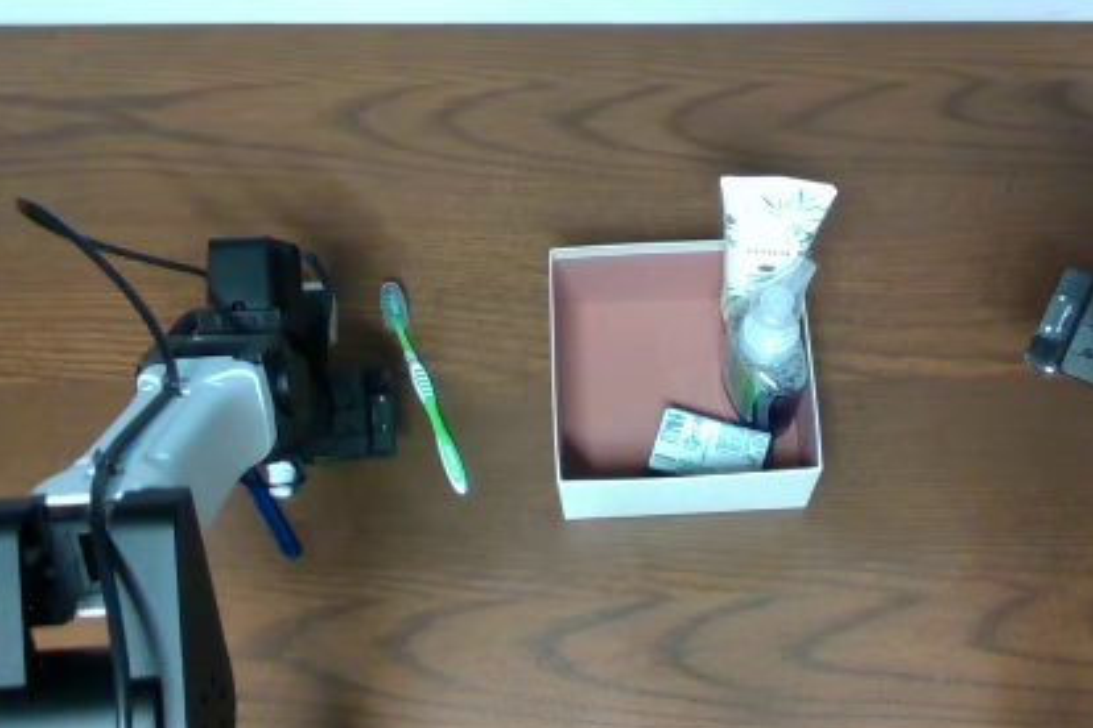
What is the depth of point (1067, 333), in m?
0.778
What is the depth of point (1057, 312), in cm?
77.8
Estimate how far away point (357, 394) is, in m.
0.860
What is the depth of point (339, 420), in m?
0.859
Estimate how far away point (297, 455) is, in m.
0.857
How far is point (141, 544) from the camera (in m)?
0.476
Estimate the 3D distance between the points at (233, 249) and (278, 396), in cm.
11.4
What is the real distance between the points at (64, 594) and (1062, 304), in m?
0.607
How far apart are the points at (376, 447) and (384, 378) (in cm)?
5.2
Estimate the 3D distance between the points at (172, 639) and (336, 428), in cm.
39.6
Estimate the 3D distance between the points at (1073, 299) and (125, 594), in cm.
59.4
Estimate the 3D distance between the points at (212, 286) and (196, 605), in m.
0.303
